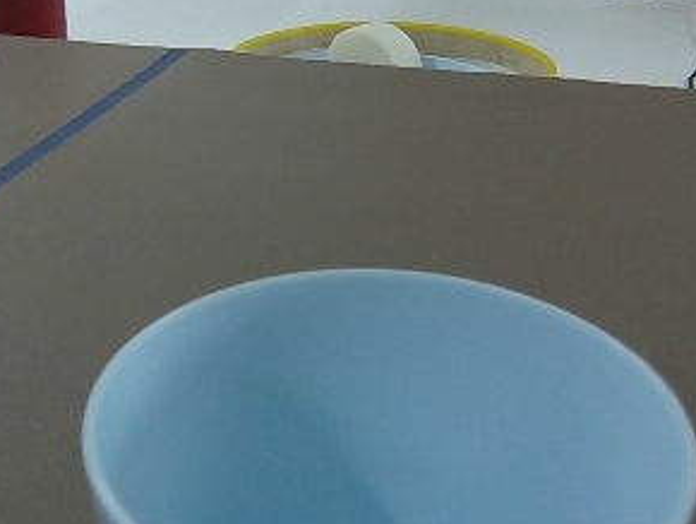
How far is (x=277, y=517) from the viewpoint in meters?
0.183

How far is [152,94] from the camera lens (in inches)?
21.06

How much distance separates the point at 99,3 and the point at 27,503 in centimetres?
95.6

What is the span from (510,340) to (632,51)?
2.867 feet

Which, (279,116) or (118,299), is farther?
(279,116)

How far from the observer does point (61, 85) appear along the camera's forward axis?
0.547 m

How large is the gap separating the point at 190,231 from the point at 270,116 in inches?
4.98

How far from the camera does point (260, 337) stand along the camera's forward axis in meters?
0.173

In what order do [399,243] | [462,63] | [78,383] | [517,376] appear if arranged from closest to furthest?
[517,376], [78,383], [399,243], [462,63]

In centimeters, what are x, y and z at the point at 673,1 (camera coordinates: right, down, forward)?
(33.3, -26.9, 116.7)

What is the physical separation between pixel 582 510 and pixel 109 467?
2.69 inches

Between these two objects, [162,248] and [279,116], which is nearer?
[162,248]

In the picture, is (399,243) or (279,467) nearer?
(279,467)

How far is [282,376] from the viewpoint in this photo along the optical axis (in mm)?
177

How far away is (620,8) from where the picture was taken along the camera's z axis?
3.722ft

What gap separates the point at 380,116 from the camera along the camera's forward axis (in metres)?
0.511

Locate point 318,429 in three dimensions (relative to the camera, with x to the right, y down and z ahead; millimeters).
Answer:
(-5, 27, 182)

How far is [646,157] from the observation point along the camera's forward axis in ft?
1.536

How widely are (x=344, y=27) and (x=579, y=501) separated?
26.42 inches

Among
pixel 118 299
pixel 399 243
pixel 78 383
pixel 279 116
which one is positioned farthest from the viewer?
pixel 279 116

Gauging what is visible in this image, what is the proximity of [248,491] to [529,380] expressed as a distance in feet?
0.155

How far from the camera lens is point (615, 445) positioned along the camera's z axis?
0.522 ft

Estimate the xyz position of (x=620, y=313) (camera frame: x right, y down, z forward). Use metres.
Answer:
(0.083, 0.015, 0.352)
